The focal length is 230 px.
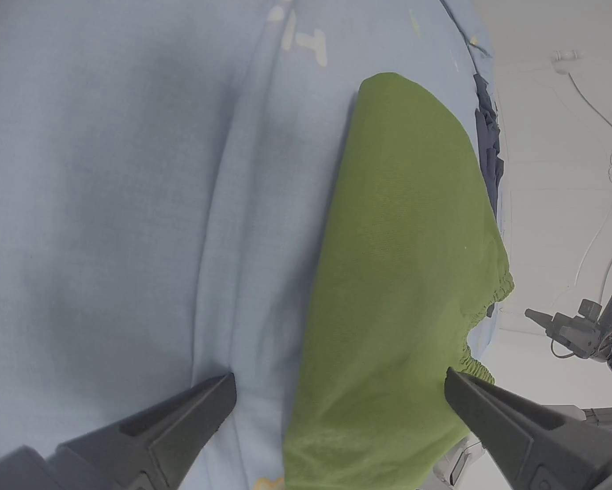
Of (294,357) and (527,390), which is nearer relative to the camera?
(294,357)

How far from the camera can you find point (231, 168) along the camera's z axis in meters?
0.075

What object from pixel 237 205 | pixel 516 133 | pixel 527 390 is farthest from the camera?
pixel 516 133

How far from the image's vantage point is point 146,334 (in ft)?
0.189

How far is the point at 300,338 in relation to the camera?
0.303ft

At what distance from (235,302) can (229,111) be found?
66mm

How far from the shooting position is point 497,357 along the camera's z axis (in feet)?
2.282

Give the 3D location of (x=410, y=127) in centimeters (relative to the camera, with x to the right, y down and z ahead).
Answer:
(4.4, -5.3, 8.8)

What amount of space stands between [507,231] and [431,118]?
102.1cm

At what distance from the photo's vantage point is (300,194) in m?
0.094

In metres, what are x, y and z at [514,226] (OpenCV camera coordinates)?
(0.864, -0.098, 0.720)

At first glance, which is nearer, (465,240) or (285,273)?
(285,273)

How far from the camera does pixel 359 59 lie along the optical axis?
121mm

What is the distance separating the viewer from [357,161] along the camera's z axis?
0.285ft

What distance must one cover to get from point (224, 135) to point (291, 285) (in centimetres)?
6.0

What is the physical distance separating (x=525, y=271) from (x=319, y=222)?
3.436ft

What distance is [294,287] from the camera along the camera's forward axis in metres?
0.091

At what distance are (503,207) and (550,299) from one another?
1.430ft

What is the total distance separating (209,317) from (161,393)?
0.099 ft

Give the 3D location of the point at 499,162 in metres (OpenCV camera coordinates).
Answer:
(0.630, -0.296, 0.581)

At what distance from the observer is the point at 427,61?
20.8cm

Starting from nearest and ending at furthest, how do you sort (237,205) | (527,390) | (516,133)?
(237,205), (527,390), (516,133)

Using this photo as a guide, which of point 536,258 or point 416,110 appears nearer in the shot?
point 416,110
